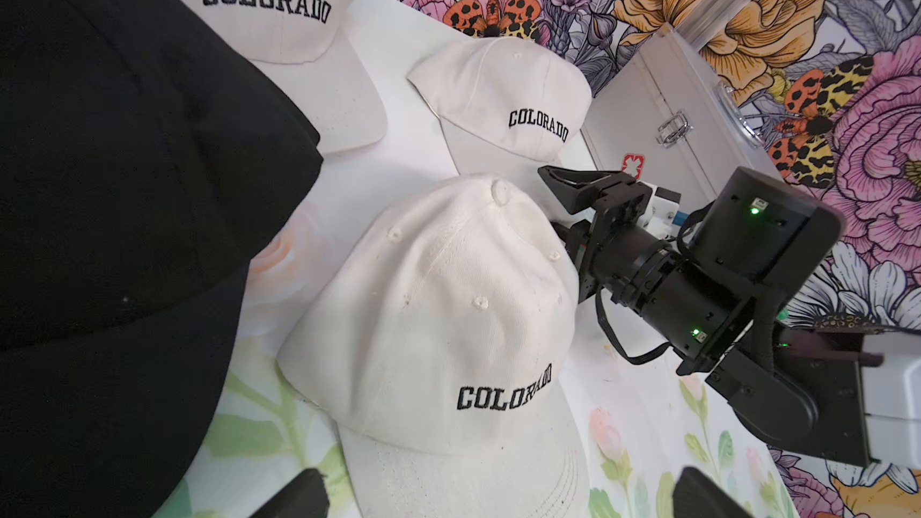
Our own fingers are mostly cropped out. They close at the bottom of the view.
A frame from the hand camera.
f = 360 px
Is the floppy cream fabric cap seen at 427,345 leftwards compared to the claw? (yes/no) Yes.
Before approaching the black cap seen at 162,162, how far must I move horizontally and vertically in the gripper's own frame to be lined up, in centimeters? Left by 11 centimeters; up by 7 centimeters.
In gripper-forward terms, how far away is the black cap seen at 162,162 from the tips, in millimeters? 64 millimeters.
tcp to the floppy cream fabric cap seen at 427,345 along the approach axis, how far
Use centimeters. 10 centimeters.
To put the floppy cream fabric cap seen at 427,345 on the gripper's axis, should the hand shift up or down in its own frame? Down.
